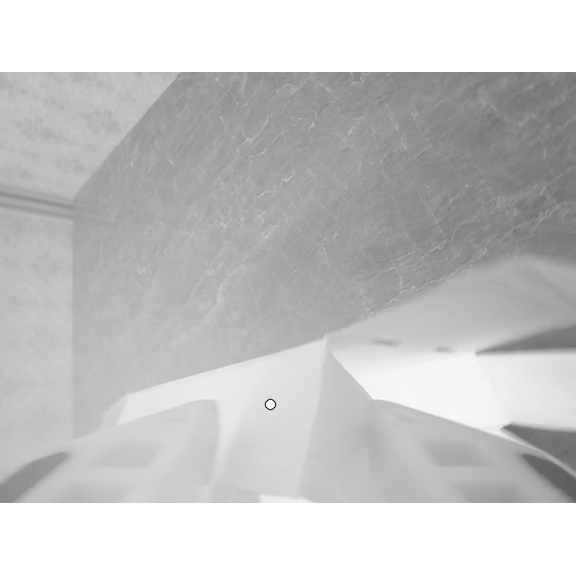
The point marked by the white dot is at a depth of 103 mm.
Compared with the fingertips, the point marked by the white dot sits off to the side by 7 mm left.
